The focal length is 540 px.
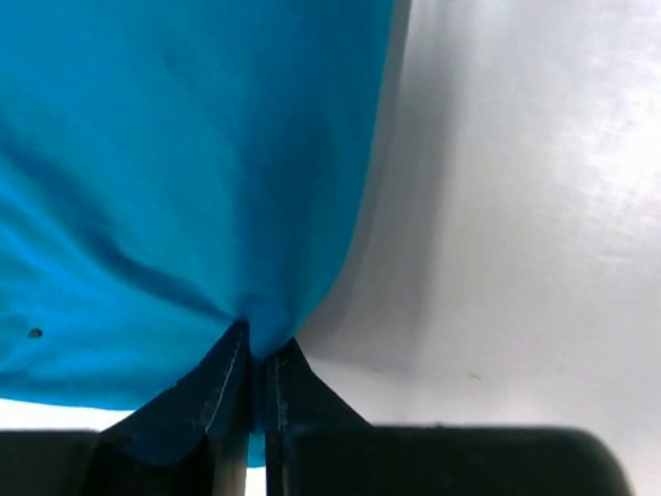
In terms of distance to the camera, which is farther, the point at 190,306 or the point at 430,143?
the point at 190,306

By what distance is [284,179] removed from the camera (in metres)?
0.122

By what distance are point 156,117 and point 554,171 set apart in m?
0.085

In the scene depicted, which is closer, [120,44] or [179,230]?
[120,44]

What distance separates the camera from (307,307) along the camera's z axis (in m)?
0.137

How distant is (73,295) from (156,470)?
0.346 feet

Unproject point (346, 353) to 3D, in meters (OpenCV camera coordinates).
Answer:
(0.004, 0.029, 0.146)

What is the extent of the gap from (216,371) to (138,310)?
4.8 centimetres

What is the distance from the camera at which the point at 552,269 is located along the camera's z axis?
12.1cm

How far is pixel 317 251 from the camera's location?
12.9cm

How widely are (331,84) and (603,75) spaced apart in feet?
0.162

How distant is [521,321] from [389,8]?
0.244 feet

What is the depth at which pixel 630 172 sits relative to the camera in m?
0.108

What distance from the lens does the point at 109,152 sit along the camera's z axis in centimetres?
12.6

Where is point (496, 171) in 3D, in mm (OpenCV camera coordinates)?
(34, -15, 114)

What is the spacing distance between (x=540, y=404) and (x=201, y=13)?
12.0 centimetres

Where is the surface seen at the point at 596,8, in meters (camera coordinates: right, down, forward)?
(0.045, -0.041, 0.098)

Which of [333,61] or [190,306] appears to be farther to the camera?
[190,306]

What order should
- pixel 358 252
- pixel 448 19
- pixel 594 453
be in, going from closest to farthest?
pixel 594 453, pixel 448 19, pixel 358 252

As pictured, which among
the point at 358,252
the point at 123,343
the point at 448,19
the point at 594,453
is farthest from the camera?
the point at 123,343

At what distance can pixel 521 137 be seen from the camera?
110mm

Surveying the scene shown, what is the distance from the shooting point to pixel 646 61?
10.0 cm

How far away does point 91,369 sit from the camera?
0.522ft
